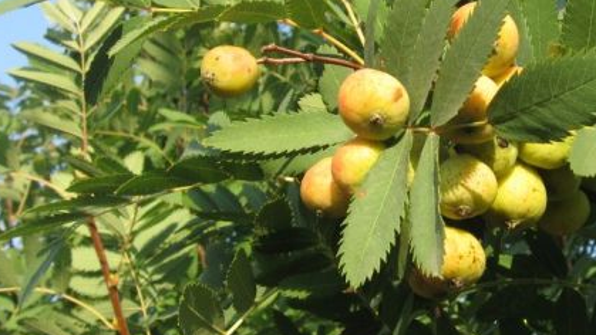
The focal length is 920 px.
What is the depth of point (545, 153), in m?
0.348
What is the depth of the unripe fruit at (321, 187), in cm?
35.9
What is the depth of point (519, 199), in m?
0.348
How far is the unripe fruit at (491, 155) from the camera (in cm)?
34.4
